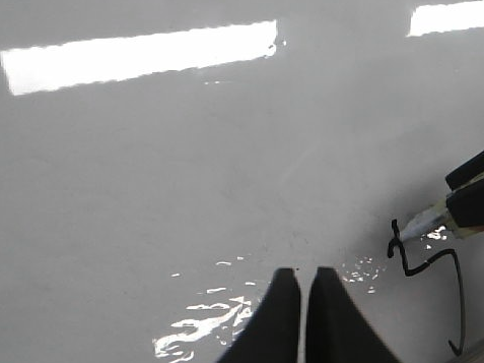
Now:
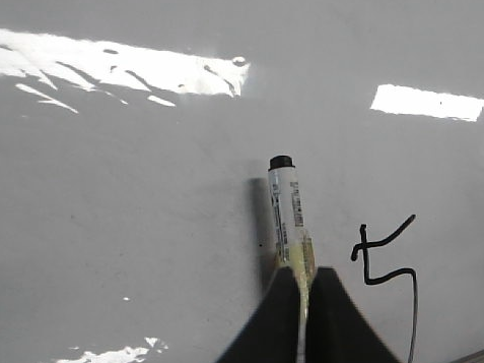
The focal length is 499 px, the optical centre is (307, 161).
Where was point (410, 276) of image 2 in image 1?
[450, 255]
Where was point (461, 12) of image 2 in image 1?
out of view
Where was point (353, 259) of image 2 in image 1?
[390, 256]
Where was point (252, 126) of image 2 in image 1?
[268, 156]
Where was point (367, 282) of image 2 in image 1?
[407, 273]
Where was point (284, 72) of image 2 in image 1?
[290, 91]
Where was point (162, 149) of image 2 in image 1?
[190, 203]
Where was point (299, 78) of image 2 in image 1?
[306, 93]
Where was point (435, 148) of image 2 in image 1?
[458, 121]
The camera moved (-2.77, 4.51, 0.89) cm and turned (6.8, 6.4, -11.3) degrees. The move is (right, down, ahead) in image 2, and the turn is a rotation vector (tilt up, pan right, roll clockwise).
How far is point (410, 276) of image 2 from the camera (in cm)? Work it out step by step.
Match in image 1: (450, 255)
Lens distortion: small
Corrected for the turn = (450, 255) rotated by (-6.8, -6.4, 11.3) degrees = (368, 336)
Shift in y = 336 − 276 = 60 px
Pixels from centre = 336 − 161 = 175 px
Depth = (focal length × move down − pixels from centre × move ahead) ÷ shift = (499 × 4.51 − 175 × 0.89) ÷ 60 = (2250.49 − 155.75) ÷ 60 = 2094.74 ÷ 60 = 34.9 cm
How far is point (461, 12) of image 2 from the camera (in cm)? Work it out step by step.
Match in image 1: out of view, so can't triangulate
Estimated depth ≈ 48.2 cm
